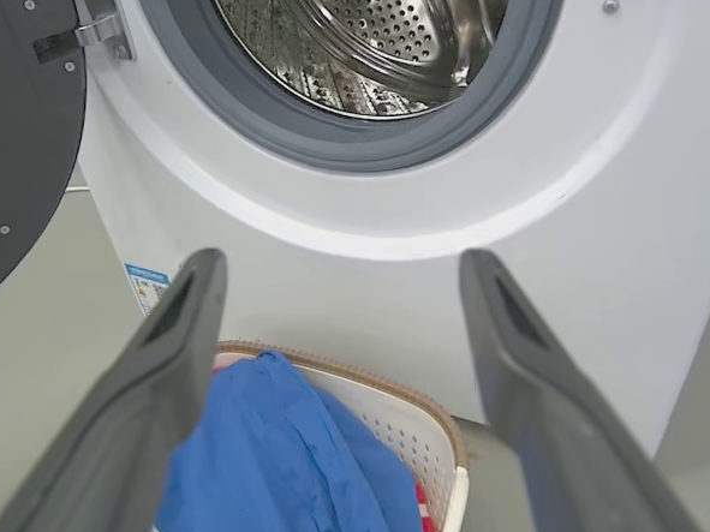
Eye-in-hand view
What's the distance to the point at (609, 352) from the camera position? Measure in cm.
That's 51.4 cm.
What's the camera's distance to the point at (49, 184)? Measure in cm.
Estimated at 51.2 cm.
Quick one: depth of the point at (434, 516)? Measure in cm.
I'd estimate 54.0 cm.
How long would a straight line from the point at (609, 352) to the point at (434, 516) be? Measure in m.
Somewhere around 0.210 m.
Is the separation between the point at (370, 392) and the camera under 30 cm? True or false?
False
